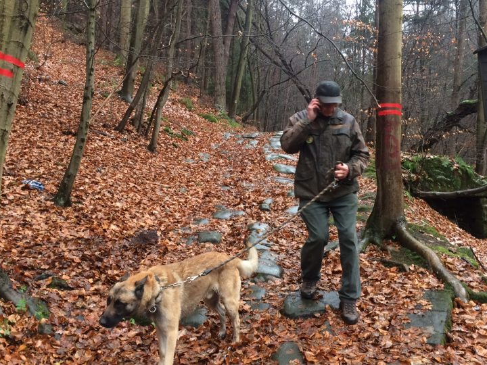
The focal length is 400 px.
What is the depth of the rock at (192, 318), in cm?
549.6
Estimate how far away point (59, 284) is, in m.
5.664
